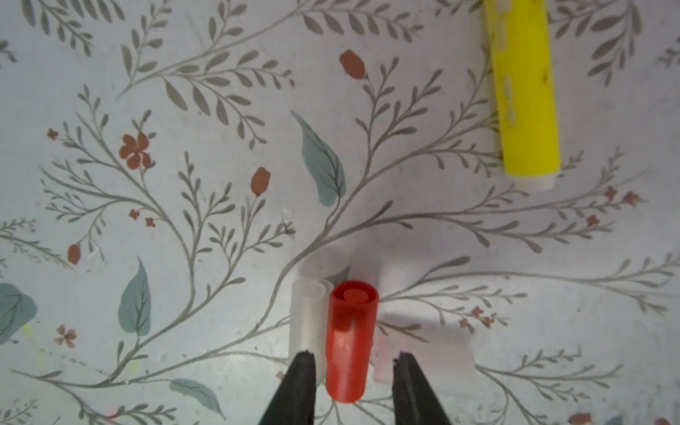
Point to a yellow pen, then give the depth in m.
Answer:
[520, 51], 0.082 m

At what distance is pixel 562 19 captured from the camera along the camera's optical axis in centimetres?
8.9

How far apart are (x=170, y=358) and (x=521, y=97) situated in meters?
0.16

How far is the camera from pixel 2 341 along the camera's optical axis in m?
0.15

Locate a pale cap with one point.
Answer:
[428, 357]

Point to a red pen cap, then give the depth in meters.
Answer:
[349, 341], 0.111 meters

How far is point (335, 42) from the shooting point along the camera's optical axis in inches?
3.93

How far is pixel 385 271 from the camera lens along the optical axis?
0.12 meters

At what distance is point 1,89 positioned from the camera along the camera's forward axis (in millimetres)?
119

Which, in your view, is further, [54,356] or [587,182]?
[54,356]

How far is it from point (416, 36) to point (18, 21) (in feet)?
0.45

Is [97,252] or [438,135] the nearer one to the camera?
[438,135]

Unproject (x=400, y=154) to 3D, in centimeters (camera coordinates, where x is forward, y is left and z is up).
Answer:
(10.6, -2.1, 1.9)

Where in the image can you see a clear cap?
[307, 323]

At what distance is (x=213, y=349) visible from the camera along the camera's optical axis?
13.7 centimetres

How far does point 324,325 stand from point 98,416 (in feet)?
0.39

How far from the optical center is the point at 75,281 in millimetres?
137

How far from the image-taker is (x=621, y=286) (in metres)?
0.11

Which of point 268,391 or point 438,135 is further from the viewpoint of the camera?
point 268,391

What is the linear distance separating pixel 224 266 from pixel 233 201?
0.084ft

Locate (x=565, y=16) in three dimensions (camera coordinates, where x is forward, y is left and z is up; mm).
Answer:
(89, -69, 57)
